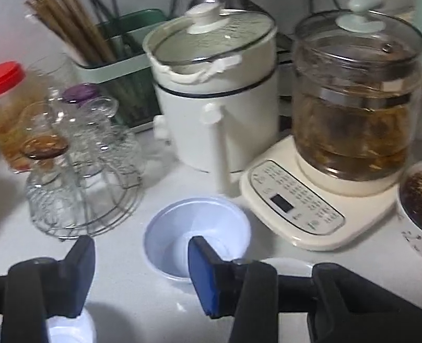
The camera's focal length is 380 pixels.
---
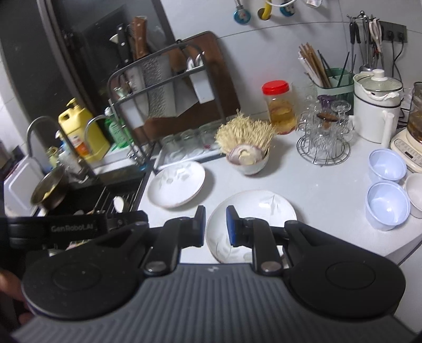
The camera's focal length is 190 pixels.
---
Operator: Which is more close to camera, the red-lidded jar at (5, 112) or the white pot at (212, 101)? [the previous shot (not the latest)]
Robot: The white pot.
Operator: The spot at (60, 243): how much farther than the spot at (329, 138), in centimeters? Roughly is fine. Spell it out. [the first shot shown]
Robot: Seven centimetres.
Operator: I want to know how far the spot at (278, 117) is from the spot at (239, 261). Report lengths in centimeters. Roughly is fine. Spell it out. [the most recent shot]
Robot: Forty-six centimetres.
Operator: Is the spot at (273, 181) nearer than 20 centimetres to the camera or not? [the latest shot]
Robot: No.
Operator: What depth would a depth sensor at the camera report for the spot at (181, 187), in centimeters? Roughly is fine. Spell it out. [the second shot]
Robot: Fifty-seven centimetres.
